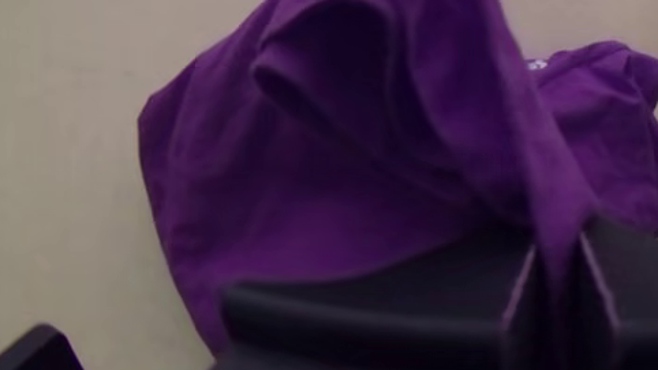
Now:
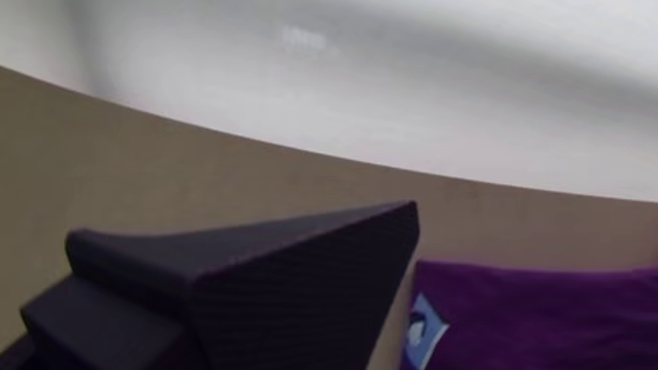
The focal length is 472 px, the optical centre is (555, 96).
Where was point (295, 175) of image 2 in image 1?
out of view
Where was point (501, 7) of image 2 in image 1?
out of view
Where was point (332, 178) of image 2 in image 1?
out of view
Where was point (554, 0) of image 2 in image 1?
out of view
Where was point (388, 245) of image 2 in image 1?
on the gripper
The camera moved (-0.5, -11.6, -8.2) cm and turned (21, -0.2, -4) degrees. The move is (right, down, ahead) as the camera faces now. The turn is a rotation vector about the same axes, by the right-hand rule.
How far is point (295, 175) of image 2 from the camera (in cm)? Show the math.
Same point in image 1: out of view, so can't triangulate
Depth by eye: about 39.3 cm
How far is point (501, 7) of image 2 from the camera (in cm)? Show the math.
Same point in image 1: out of view, so can't triangulate
Depth by eye: about 42.0 cm
